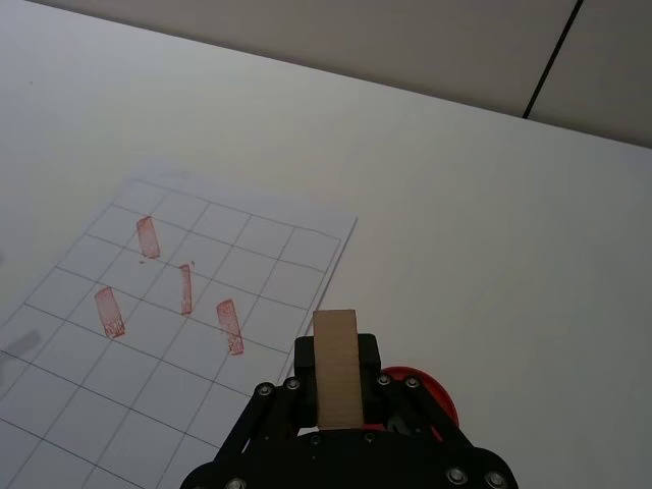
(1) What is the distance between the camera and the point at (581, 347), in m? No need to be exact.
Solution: It's about 0.27 m away.
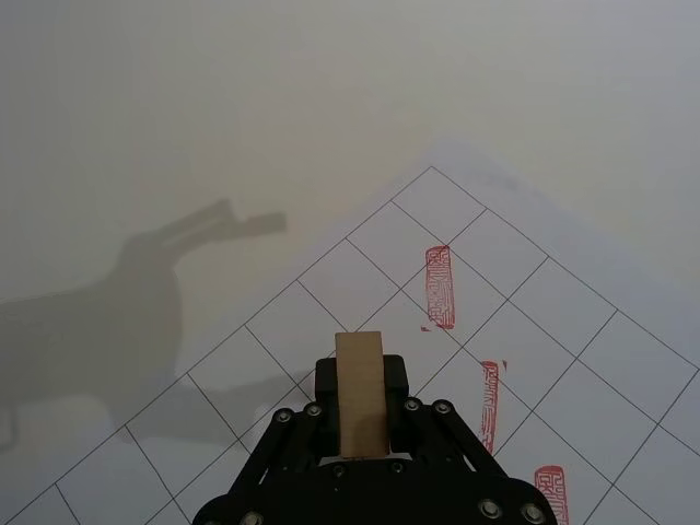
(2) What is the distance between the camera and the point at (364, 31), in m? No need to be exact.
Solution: It's about 0.25 m away.
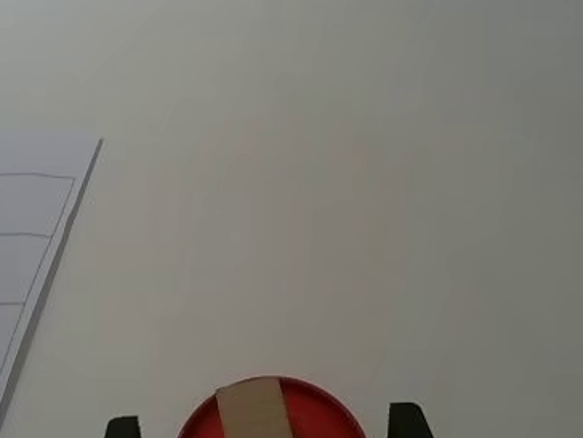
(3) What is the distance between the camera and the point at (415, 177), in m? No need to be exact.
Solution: It's about 0.28 m away.
